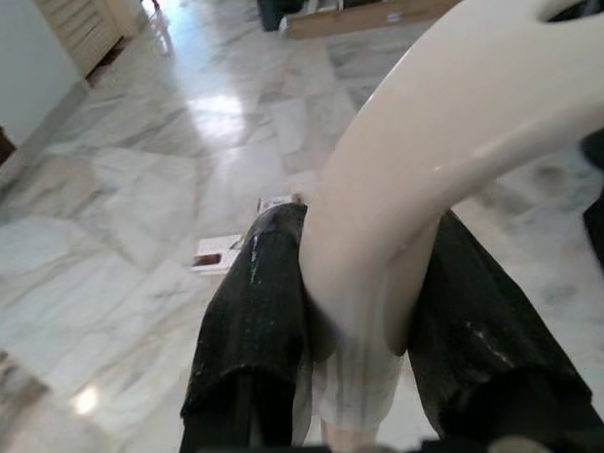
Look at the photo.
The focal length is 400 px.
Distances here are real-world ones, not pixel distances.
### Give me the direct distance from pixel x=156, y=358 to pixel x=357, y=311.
I get 38.5 inches.

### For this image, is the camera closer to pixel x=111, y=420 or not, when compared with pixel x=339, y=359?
no

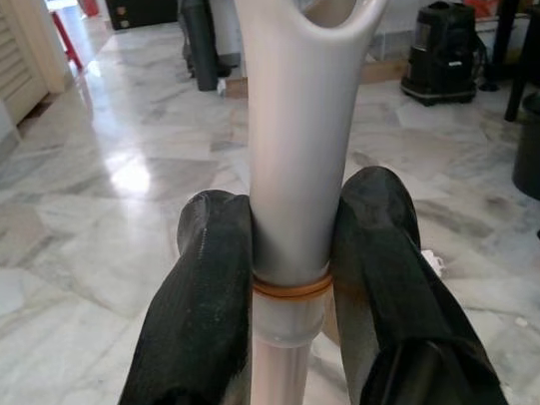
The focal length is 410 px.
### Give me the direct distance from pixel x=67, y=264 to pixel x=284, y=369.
I get 50.8 inches.

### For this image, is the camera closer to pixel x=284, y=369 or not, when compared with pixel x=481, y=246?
yes

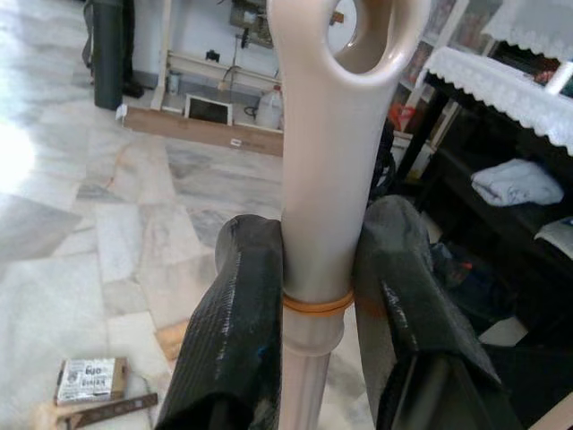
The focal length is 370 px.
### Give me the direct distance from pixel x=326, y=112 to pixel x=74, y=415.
I get 34.8 inches.

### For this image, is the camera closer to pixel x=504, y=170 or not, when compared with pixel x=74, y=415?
no

